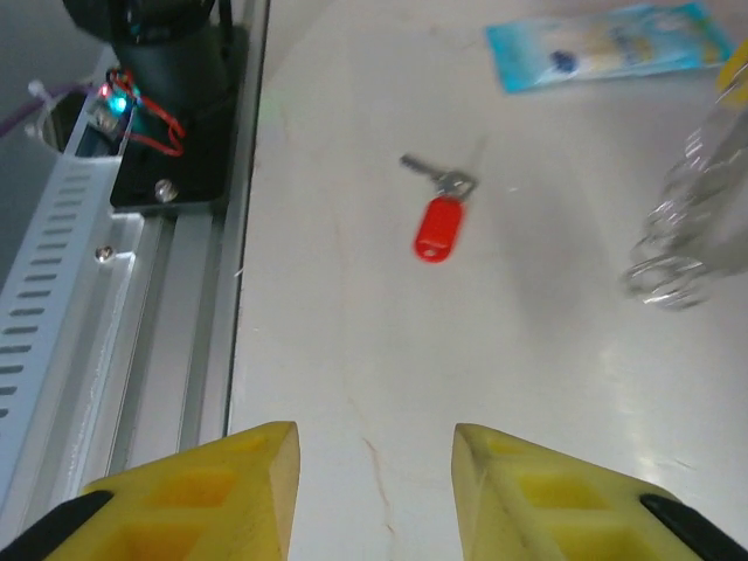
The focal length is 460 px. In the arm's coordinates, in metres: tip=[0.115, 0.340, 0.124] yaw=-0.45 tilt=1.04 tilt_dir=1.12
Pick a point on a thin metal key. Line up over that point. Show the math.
Thin metal key: at (437, 234)
Spot straight below the gripper: (373, 511)
Offset right in the image ≈ 0.035 m
Offset up in the image ≈ 0.141 m
Image right, in the arm's axes = (cos(yaw), sin(yaw)) = (cos(-0.45), sin(-0.45)) = (0.900, -0.435)
Image up, in the arm's axes = (-sin(yaw), cos(yaw)) = (0.435, 0.900)
Move = offset right · image right + offset up · image up = 0.035 · (0.900, -0.435) + 0.141 · (0.435, 0.900) = (0.093, 0.112) m
New position = tip + move = (0.115, 0.340) + (0.093, 0.112) = (0.208, 0.452) m
Length of the move = √(0.093² + 0.112²) = 0.146 m
Lined up before the move (within 0.02 m)? 0.146 ≥ 0.02, so no
